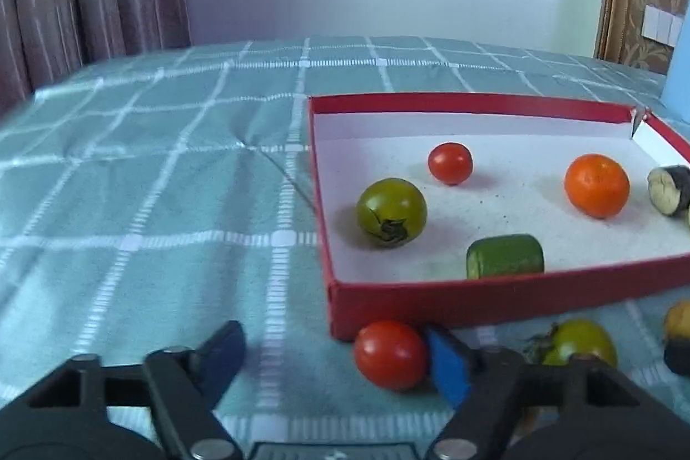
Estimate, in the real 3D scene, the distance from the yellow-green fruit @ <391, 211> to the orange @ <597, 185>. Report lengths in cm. 13.7 cm
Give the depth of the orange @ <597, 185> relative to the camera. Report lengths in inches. 8.4 in
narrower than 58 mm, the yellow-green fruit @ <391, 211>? yes
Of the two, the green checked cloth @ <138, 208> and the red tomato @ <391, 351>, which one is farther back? the green checked cloth
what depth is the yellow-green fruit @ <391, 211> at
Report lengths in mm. 191 mm
